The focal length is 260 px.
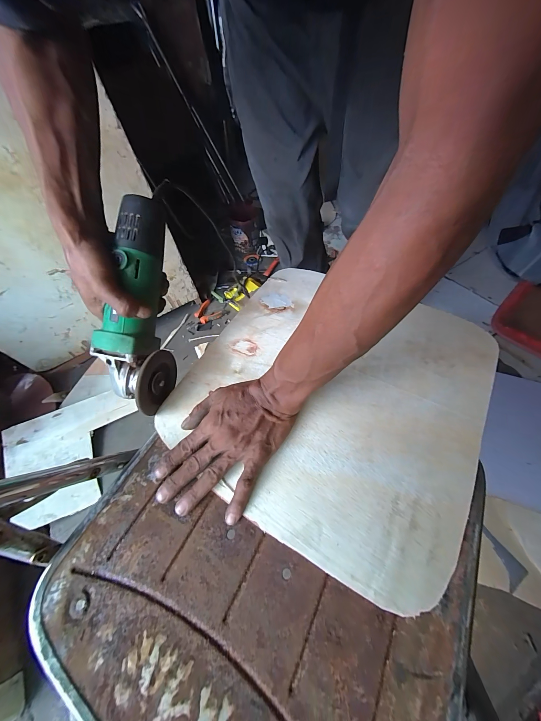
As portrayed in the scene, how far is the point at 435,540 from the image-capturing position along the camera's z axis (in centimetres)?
25.1

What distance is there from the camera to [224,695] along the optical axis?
0.208m

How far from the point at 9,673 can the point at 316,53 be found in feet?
4.412

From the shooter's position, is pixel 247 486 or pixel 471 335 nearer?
pixel 247 486

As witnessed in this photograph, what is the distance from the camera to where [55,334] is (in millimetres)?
817

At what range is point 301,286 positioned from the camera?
0.467 metres

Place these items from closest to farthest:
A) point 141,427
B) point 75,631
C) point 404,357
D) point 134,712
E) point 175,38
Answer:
point 134,712
point 75,631
point 404,357
point 141,427
point 175,38

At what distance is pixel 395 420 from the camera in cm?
32.1

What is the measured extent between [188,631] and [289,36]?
74.2cm

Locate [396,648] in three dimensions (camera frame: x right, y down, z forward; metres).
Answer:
(0.104, 0.238, 0.215)

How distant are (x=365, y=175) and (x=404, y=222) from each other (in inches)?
17.82

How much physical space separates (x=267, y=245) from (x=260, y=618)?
122.7 cm

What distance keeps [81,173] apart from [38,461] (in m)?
0.756

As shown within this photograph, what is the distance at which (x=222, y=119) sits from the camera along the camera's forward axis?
136.8 cm

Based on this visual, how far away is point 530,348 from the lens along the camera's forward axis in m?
0.817

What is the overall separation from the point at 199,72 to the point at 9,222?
1.295 meters

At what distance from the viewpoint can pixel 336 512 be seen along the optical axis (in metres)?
0.274

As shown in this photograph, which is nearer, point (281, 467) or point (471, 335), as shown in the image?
point (281, 467)

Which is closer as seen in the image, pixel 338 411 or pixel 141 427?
pixel 338 411

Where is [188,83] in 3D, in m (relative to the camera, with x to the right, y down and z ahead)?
(-0.399, -1.345, 1.265)

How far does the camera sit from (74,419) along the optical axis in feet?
2.541

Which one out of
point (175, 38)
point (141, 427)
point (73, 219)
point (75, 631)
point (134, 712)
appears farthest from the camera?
point (175, 38)

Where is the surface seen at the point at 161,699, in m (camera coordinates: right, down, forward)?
(-0.087, 0.272, 0.209)
